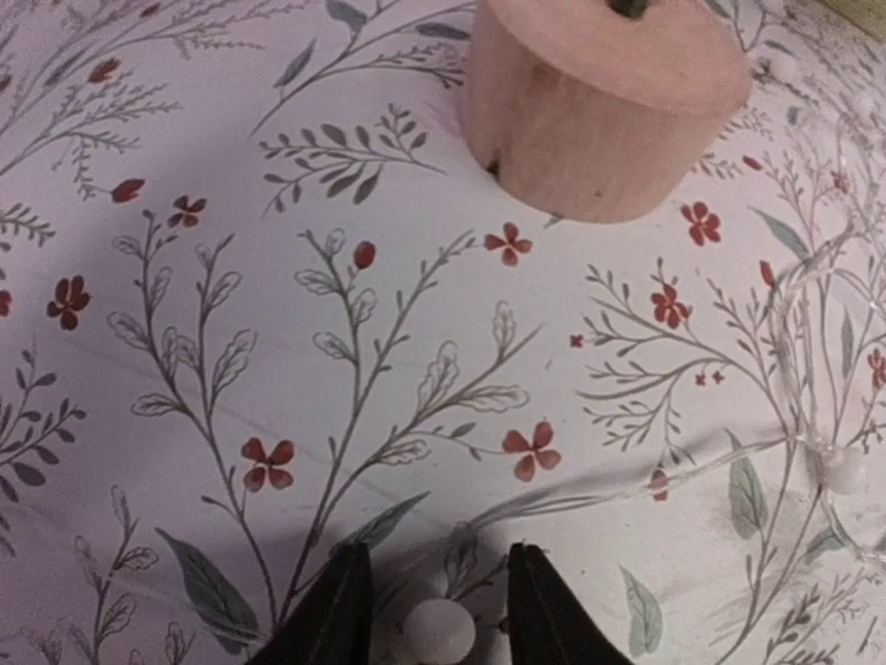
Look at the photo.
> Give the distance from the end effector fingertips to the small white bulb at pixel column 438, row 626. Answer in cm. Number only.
1.4
